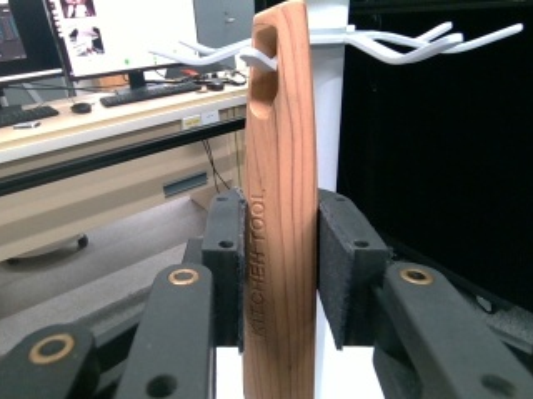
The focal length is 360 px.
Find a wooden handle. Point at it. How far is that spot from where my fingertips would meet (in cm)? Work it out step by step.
Where the fingertips would meet: at (270, 223), depth ≈ 11.4 cm
Wooden handle: at (280, 188), depth ≈ 9.1 cm
Forward = object depth - fingertip depth = 9.1 - 11.4 = -2.3 cm
Right of the fingertips ≈ 0.1 cm
Down from the fingertips ≈ -1.0 cm
Total distance = sqrt(forward^2 + right^2 + down^2) = sqrt((-2.3)^2 + 0.1^2 + (-1.0)^2) = 2.5 cm
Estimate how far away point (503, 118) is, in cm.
94.8
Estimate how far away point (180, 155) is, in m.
1.587
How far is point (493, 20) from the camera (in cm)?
89.7
